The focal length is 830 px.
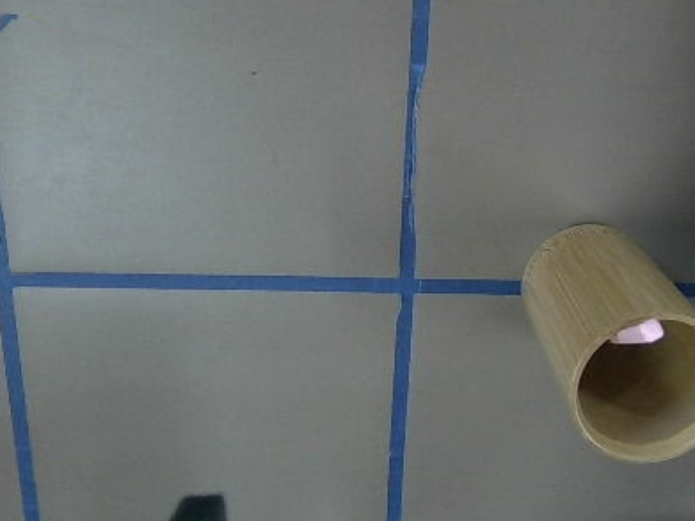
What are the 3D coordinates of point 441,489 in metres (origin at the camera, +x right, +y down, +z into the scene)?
(0.064, 0.156, 0.570)

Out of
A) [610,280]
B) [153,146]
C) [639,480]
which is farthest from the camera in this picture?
[639,480]

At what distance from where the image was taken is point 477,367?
534mm

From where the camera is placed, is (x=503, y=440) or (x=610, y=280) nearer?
(x=610, y=280)

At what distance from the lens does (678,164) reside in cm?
48.1

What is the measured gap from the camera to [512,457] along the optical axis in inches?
22.03

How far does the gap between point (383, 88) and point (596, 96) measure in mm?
124

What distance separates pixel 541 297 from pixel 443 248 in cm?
7.1

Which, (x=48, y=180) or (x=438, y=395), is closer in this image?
(x=48, y=180)

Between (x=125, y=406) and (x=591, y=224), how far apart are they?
0.32 meters

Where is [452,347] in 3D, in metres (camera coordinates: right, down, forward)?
(0.067, 0.056, 0.529)

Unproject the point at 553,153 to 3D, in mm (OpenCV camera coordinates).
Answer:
(122, -63, 480)

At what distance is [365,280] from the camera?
0.51 meters

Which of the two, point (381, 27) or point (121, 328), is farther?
point (121, 328)

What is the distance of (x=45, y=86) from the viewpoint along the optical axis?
47.2 cm

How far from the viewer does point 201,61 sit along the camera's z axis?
46.5 cm

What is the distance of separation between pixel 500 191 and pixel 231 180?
159mm

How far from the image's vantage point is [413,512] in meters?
0.58

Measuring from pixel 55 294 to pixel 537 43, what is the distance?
0.32 meters

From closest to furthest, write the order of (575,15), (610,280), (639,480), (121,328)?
(610,280) → (575,15) → (121,328) → (639,480)

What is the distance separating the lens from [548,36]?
455 mm

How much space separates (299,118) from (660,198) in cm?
22.2

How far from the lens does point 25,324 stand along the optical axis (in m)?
0.53
